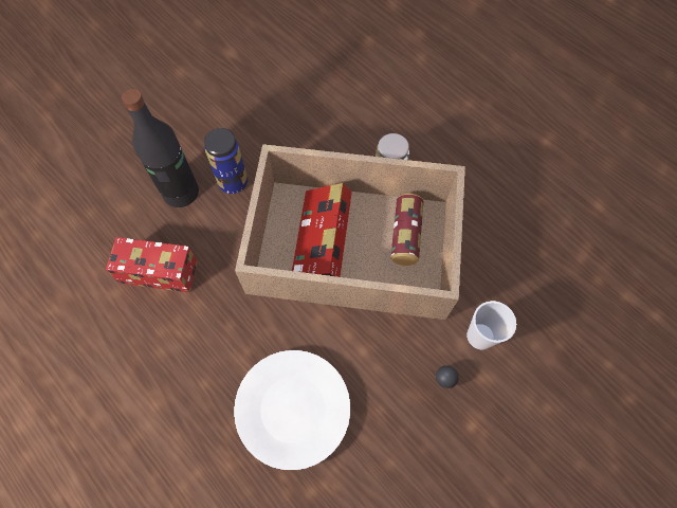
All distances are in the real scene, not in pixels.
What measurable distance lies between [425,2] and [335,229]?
68.9 cm

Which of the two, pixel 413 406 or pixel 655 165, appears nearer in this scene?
pixel 413 406

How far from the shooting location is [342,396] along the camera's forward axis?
0.95m

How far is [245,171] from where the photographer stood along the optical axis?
111.7cm

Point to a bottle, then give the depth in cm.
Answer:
(161, 153), 94.9 cm

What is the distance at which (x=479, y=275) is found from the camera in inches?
41.93

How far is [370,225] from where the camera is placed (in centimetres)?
110.2

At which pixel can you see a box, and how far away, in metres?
(323, 231), 1.029 metres

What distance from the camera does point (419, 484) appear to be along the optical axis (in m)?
0.92

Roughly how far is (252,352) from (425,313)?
12.82 inches

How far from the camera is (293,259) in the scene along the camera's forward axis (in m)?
1.07

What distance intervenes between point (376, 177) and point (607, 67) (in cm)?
63.4

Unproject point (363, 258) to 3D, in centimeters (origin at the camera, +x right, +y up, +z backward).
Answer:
(4.8, -0.9, -107.4)

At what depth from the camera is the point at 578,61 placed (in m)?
1.27

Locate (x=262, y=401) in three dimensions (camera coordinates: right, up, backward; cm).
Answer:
(-13.3, -26.0, -96.5)

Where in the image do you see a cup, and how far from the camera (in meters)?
(491, 325), 1.010 meters

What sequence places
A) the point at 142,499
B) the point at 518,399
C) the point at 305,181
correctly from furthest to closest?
the point at 305,181, the point at 518,399, the point at 142,499

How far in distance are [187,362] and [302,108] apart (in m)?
0.60

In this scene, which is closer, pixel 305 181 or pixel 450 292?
pixel 450 292

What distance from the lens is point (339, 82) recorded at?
1247 millimetres
